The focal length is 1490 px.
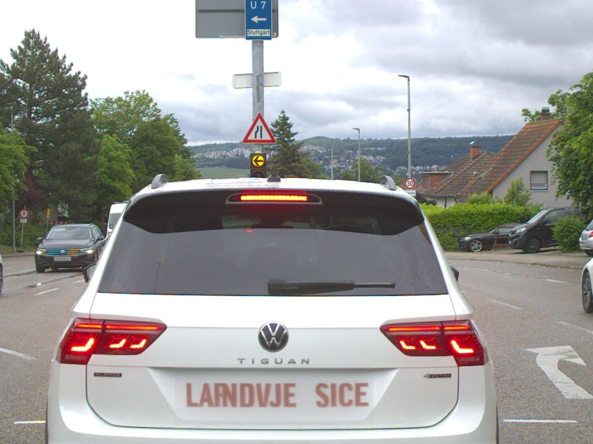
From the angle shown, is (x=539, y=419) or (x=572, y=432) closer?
(x=572, y=432)

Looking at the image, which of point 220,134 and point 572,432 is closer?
point 572,432

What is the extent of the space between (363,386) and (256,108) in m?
30.4

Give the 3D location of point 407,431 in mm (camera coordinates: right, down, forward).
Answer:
(404, 760, 5410)

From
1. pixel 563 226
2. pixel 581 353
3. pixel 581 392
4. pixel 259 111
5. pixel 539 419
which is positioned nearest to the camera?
pixel 539 419

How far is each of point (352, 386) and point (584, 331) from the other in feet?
48.4

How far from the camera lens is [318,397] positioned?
5.41m

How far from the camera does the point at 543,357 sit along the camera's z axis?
15775 millimetres

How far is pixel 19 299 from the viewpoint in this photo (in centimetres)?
2810

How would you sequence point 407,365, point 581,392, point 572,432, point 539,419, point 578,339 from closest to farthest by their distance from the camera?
1. point 407,365
2. point 572,432
3. point 539,419
4. point 581,392
5. point 578,339

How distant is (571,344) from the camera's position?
57.0ft

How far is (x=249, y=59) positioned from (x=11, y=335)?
56.3 feet

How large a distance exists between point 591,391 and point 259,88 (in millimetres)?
23521

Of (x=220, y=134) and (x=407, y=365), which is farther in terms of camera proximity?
(x=220, y=134)

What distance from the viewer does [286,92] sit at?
116 feet

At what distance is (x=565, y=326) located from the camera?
68.1 feet

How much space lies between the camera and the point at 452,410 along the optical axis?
545 cm

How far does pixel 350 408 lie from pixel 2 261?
25498 millimetres

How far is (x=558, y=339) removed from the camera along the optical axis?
1820 centimetres

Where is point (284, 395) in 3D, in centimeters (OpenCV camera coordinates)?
(-4, 63, 543)

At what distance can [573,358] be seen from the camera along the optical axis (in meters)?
15.8

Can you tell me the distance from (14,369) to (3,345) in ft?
8.95

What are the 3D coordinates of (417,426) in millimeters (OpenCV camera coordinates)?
(442, 741, 5416)
